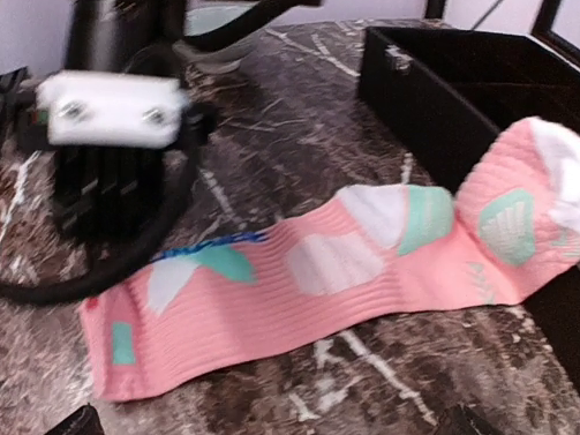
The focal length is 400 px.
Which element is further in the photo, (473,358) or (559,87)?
(559,87)

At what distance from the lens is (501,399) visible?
7.12 inches

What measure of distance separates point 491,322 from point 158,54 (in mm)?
234

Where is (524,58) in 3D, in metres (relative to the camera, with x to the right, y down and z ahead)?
(0.288, -0.196, 0.401)

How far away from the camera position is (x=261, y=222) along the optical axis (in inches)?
10.35

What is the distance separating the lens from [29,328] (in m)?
0.194

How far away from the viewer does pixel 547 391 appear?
18.2 centimetres

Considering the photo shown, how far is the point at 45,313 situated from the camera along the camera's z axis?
0.664 feet

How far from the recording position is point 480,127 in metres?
0.238

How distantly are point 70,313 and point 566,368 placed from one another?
30.2 centimetres

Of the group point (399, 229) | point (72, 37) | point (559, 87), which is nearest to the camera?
point (72, 37)

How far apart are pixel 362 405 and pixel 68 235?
15.7cm

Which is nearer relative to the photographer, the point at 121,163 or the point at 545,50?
the point at 121,163

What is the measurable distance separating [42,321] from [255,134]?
22.3cm

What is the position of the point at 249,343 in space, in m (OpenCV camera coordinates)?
(-0.020, 0.064, 0.194)

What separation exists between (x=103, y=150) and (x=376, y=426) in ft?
0.557

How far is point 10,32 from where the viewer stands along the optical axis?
0.416 m

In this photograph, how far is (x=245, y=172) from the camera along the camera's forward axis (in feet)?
0.977

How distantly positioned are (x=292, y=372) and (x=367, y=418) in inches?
1.78

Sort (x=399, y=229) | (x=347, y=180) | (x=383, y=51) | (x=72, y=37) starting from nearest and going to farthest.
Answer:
(x=72, y=37)
(x=399, y=229)
(x=347, y=180)
(x=383, y=51)

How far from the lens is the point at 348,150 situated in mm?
324

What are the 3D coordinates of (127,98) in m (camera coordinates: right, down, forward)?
(-0.050, -0.038, 0.113)

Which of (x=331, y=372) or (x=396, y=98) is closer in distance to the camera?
(x=331, y=372)
